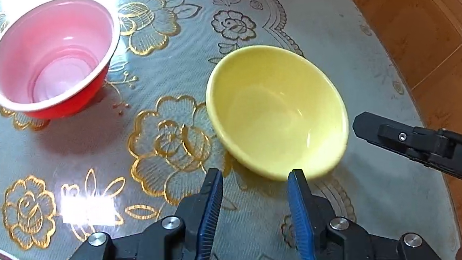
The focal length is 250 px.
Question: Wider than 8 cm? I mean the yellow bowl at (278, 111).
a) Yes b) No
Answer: a

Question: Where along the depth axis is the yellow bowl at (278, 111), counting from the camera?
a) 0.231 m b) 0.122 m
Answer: a

